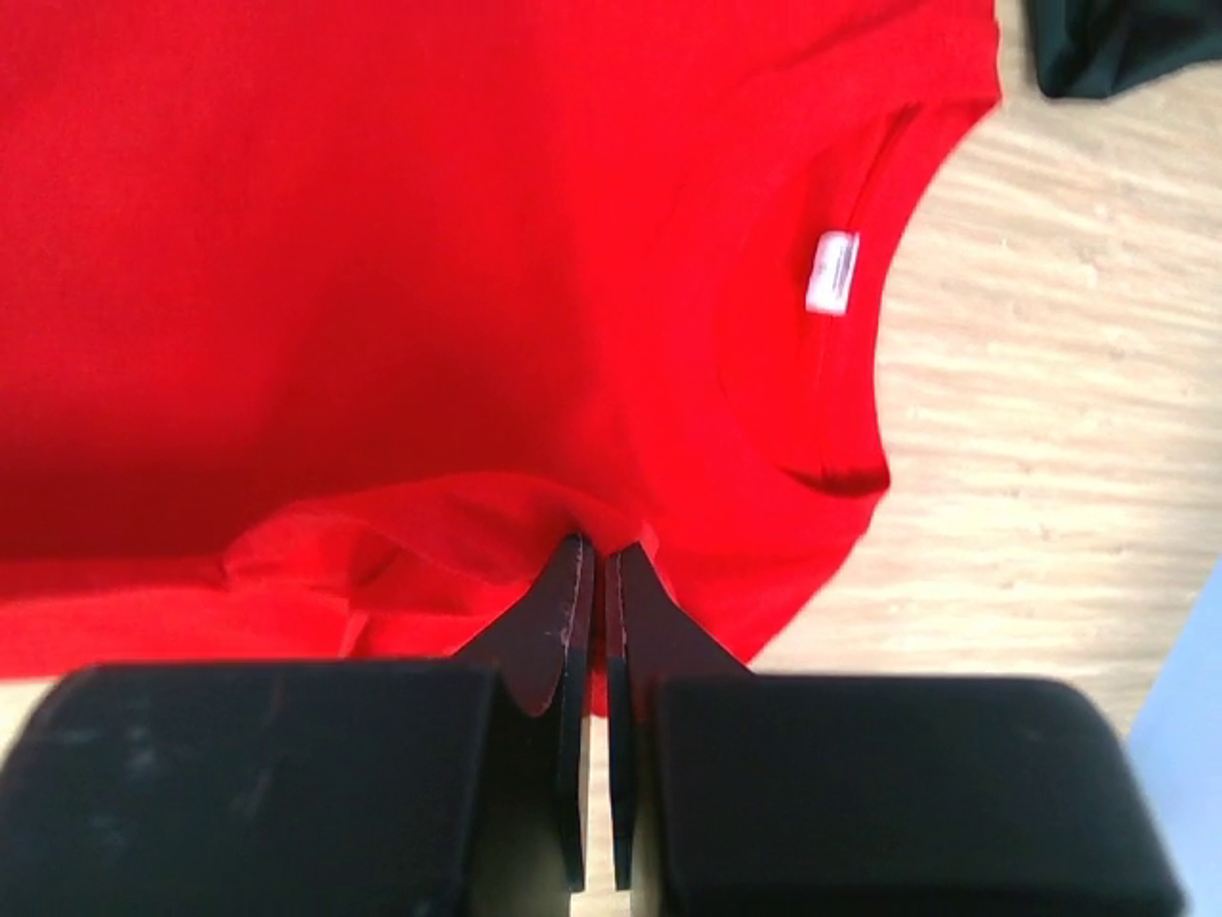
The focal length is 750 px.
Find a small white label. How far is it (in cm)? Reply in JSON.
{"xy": [829, 285], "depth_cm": 26.4}
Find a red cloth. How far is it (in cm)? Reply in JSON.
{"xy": [392, 295], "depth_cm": 23.5}
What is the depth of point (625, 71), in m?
0.232
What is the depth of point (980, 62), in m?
0.254
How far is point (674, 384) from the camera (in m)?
0.275
